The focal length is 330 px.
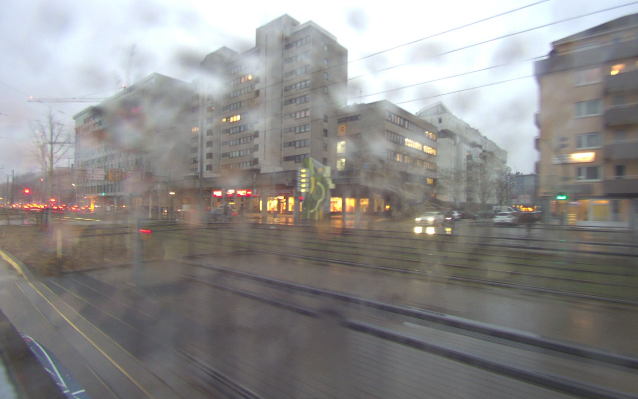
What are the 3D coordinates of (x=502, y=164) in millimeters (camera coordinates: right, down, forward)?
(19122, -3367, 33553)

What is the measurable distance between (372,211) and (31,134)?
48.4 m

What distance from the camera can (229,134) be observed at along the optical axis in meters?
79.0

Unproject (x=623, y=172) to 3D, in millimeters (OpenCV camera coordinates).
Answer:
(25392, -2037, 27194)

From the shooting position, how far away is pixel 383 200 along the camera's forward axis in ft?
199

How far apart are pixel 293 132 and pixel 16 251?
5733cm

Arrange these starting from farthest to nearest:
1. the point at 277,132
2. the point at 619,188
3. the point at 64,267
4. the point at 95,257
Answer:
the point at 277,132 → the point at 619,188 → the point at 95,257 → the point at 64,267

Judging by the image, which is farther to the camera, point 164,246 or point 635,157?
point 635,157

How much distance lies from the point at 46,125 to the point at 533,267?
20054mm

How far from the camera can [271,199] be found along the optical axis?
64.2 metres

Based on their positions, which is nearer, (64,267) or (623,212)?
(64,267)

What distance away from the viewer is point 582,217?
31.7 meters

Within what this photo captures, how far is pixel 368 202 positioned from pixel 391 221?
651 inches

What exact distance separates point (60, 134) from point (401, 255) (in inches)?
675

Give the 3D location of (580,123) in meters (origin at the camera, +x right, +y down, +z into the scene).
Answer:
(23.28, -6.35, 28.97)

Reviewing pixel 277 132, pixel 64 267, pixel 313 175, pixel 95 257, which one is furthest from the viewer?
pixel 277 132

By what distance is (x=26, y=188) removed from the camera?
73924 millimetres

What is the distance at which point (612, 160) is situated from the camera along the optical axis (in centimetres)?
2757

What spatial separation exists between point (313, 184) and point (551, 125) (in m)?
26.4

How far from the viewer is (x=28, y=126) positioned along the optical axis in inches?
596

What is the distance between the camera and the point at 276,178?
48775 millimetres

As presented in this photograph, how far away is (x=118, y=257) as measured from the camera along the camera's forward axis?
8556 millimetres

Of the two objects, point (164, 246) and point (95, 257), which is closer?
point (95, 257)
